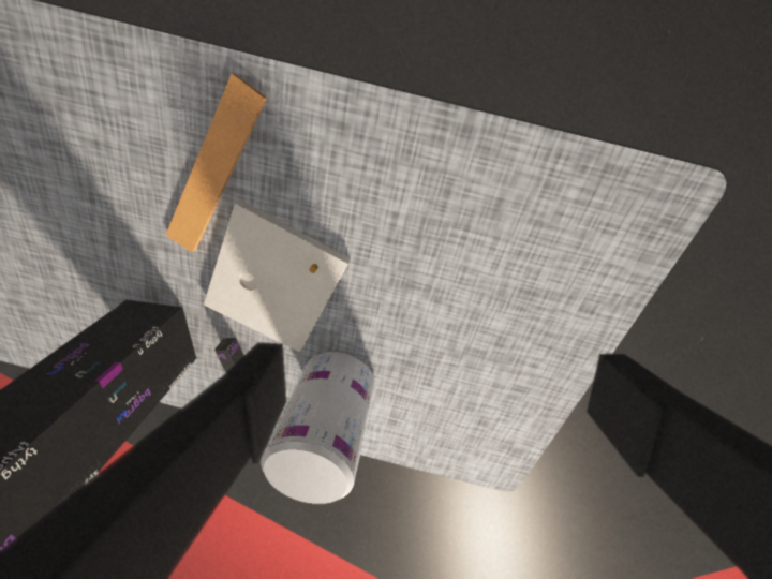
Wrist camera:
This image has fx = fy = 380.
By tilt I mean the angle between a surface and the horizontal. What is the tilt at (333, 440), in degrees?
90°
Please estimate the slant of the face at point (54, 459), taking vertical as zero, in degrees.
0°
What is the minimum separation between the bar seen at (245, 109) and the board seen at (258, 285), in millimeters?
14 millimetres
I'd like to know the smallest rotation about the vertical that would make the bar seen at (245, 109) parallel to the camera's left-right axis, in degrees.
54°
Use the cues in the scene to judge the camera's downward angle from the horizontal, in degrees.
59°
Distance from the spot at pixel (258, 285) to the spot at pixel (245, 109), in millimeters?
139 millimetres
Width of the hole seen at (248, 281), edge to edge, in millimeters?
17 millimetres
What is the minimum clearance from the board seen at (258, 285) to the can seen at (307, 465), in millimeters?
13 millimetres
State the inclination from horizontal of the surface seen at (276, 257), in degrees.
0°
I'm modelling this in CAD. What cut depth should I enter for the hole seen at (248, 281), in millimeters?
4 millimetres
